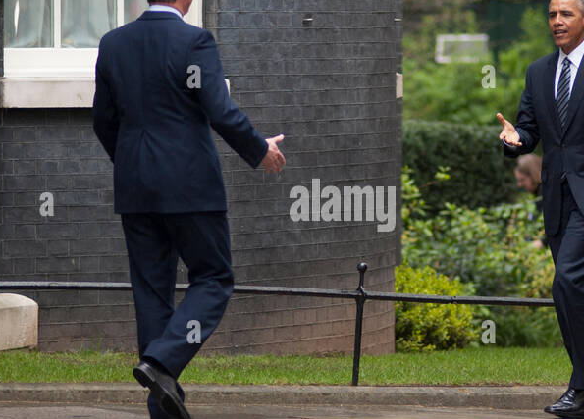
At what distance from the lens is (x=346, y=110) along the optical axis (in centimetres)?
1211

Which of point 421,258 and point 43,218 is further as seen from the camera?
point 421,258

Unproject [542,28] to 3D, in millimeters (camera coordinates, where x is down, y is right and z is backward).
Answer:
(-2642, 3661, -26320)

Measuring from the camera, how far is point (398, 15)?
12.6 metres

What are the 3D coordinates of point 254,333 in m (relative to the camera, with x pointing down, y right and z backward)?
(0.81, -0.25, -11.86)

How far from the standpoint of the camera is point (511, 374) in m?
10.1

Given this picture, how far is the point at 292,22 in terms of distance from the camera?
1177 cm

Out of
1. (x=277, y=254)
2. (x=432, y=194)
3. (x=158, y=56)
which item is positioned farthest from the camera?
(x=432, y=194)

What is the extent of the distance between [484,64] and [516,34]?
2.15 meters

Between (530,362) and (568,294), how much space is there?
11.8 ft

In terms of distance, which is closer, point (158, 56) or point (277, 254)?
point (158, 56)

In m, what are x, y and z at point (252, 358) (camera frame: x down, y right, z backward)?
(0.92, -0.24, -11.14)

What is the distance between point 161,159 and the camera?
709 centimetres

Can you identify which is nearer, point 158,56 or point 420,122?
point 158,56

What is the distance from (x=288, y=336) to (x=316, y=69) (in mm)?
1788

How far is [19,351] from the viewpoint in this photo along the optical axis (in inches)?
422

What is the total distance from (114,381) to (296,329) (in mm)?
3156

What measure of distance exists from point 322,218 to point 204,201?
499 centimetres

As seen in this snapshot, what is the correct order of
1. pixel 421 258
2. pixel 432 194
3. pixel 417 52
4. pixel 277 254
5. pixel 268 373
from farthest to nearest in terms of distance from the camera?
1. pixel 417 52
2. pixel 432 194
3. pixel 421 258
4. pixel 277 254
5. pixel 268 373

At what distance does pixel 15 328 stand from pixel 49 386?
6.72 feet

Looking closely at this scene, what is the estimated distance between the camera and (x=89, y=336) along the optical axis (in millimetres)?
11345

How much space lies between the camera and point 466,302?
31.1 ft

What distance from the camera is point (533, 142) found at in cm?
806
